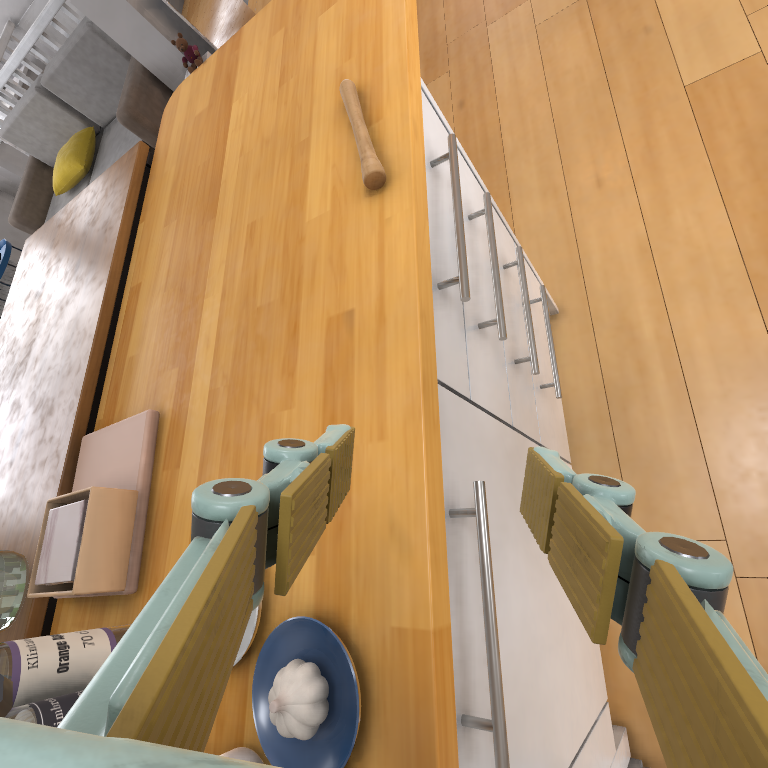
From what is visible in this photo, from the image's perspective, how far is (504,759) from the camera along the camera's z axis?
0.374 m

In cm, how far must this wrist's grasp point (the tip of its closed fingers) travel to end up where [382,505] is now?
22.9

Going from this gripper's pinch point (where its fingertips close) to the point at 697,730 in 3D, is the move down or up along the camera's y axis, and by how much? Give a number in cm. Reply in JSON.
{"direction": "down", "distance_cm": 1.7}

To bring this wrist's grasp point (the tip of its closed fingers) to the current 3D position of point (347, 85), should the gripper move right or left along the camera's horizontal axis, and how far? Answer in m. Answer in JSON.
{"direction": "left", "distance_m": 0.072}

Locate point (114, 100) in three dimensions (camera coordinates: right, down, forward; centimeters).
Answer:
(-164.4, -173.0, 271.8)

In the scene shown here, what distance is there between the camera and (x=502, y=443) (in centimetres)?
65.1

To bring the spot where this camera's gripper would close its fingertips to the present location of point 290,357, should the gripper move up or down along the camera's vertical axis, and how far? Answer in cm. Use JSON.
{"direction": "up", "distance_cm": 7.6}

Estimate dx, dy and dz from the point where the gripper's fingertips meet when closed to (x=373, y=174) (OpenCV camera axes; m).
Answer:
(-0.035, -0.287, 0.323)

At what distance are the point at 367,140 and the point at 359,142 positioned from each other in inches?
0.40

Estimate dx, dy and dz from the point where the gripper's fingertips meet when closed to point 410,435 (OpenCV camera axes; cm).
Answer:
(0.2, 0.4, 22.2)

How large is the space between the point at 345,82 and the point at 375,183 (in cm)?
19.2

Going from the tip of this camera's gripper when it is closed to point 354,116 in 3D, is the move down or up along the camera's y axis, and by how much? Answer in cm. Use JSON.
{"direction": "up", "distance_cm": 38.7}

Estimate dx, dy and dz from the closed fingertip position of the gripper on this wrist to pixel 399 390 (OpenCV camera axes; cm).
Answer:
(-0.8, -3.7, 24.3)

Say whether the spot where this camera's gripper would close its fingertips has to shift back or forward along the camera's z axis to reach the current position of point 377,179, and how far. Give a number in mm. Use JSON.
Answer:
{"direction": "forward", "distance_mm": 330}

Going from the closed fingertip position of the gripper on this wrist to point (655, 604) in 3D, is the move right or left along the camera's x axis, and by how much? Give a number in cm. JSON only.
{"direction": "right", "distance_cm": 4.0}

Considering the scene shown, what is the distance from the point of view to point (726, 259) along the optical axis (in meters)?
1.116

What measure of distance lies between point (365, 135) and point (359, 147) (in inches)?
0.77

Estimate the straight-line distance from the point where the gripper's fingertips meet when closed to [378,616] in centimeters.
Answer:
24.6

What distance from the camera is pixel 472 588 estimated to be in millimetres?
473

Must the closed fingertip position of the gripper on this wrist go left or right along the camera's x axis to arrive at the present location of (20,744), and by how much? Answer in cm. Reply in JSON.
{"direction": "left", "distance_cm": 4.5}
